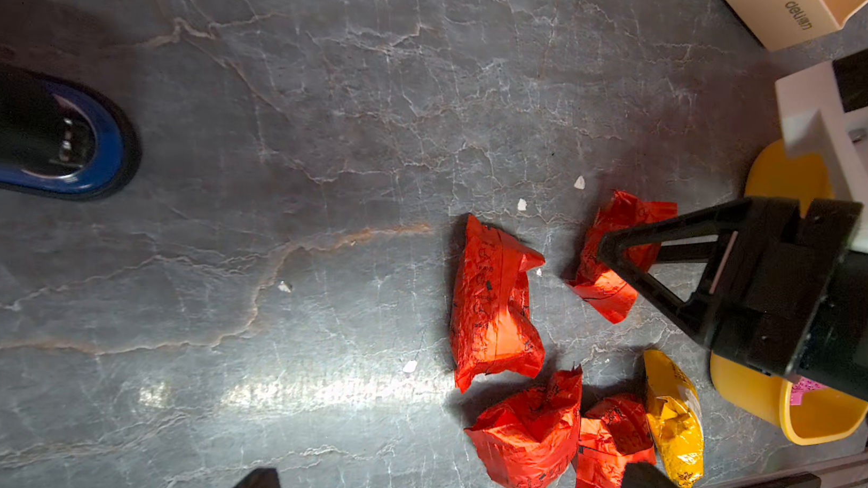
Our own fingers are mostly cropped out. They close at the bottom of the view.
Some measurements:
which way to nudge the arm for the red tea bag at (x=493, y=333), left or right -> Right
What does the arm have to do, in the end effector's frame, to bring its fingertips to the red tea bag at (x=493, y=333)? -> Right by 2.2 centimetres, down by 2.4 centimetres, forward by 9.8 centimetres
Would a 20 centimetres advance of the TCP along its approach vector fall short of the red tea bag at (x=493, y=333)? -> No
